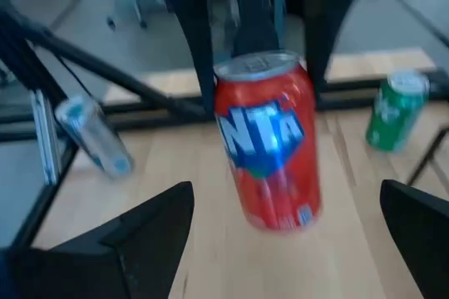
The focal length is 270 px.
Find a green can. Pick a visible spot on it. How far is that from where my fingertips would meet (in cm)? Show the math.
Where the fingertips would meet: at (286, 195), depth ≈ 10.9 cm
Green can: at (402, 99), depth ≈ 36.8 cm
Ahead = object depth − fingertip depth = 36.8 − 10.9 = 25.9 cm
Right of the fingertips ≈ 18.4 cm
Down from the fingertips ≈ -8.7 cm
Straight-line distance = √(ahead² + right² + down²) = √(25.9² + 18.4² + (-8.7)²) = 32.9 cm
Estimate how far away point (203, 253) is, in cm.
36.0
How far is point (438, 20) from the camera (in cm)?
232.6
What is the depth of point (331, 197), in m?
0.401
